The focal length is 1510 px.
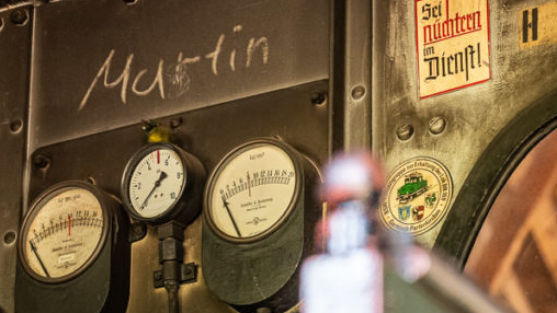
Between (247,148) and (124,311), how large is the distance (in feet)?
1.26

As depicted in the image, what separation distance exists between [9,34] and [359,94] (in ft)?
2.70

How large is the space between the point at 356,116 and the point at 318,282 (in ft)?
6.50

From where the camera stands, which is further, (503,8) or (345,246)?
(503,8)

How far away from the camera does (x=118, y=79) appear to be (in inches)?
117

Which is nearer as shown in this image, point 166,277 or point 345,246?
point 345,246

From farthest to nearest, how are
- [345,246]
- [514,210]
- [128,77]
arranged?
[128,77] > [514,210] > [345,246]

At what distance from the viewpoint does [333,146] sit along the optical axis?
269 cm

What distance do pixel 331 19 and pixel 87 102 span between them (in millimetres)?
556

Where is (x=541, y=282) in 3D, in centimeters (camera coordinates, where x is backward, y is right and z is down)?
(-244, 43, 20)

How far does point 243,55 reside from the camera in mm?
2842

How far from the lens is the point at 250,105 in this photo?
282 cm

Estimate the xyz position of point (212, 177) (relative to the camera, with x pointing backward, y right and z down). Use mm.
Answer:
(-2789, -123, 40)

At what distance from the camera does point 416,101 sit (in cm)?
263

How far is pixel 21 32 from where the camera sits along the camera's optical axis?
122 inches

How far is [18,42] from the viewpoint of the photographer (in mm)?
3085

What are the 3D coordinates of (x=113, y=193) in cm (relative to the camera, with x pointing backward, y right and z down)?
(-291, -32, 7)

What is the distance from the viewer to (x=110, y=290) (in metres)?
2.78

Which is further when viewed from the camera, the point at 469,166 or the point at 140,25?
the point at 140,25

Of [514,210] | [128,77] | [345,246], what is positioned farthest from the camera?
[128,77]

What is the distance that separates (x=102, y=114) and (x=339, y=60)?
537 millimetres

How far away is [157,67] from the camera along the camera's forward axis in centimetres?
295

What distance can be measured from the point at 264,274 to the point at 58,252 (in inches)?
18.0
